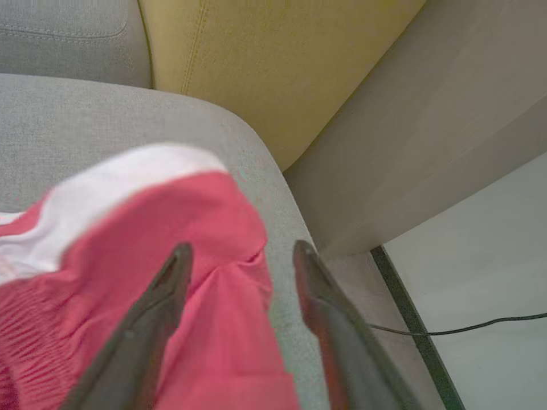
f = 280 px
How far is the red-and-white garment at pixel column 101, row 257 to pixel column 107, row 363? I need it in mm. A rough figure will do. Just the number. 94
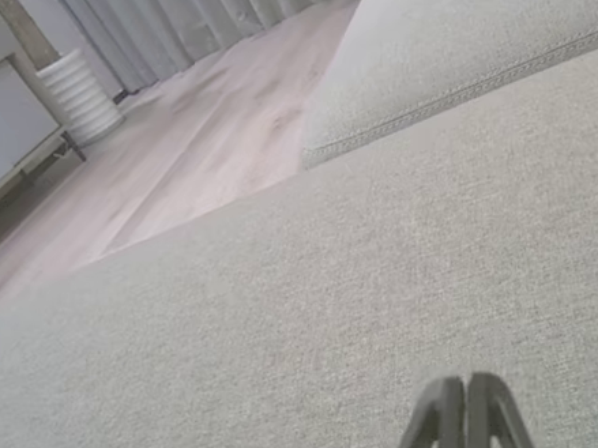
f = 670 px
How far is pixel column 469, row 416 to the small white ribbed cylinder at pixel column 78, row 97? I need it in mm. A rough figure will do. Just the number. 3565
